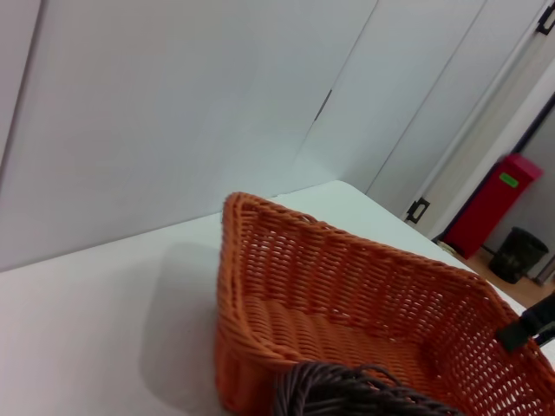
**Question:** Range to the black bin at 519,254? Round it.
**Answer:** Roughly 3.09 meters

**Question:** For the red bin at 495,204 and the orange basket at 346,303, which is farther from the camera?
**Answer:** The red bin

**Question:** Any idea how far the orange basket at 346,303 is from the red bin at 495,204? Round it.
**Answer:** Roughly 2.71 meters

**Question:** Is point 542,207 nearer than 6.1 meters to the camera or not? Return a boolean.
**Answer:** True

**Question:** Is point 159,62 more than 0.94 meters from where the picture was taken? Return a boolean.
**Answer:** False

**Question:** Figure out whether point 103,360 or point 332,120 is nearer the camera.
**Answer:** Point 103,360

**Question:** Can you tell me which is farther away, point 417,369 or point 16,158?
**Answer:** Point 417,369

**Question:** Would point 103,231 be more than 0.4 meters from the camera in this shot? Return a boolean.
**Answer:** True

